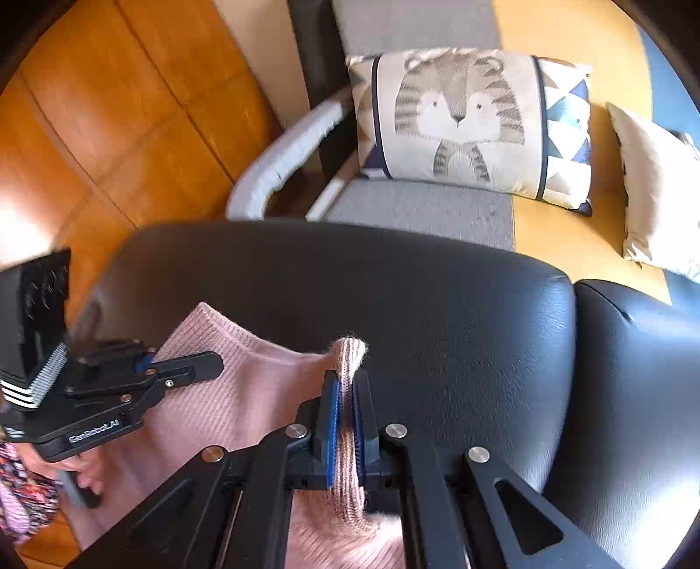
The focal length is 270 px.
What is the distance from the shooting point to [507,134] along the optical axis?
327 mm

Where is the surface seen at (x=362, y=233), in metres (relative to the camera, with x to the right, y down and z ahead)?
(0.015, -0.059, 0.214)

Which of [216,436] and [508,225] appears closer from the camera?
[216,436]

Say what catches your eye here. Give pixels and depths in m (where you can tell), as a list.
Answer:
- tiger pillow (460, 123): 0.360 m
- black leather seat (438, 307): 0.160 m
- cream pillow (656, 188)

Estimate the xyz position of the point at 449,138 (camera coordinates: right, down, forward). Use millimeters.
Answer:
(187, -295, 385)

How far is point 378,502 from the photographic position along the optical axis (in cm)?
11.2

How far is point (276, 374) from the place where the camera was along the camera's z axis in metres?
0.151

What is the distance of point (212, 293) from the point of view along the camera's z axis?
23.9cm

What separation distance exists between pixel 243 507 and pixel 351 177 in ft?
2.160

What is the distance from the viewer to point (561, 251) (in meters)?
0.333

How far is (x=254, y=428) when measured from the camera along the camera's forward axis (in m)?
0.138

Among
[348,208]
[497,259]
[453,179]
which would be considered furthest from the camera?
[348,208]

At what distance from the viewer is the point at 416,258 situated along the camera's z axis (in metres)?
0.184

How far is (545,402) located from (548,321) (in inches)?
1.96

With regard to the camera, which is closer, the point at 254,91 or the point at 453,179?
the point at 453,179

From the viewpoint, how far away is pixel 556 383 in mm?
111

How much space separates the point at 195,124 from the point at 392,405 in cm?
96.1

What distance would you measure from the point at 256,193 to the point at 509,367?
1.279 feet
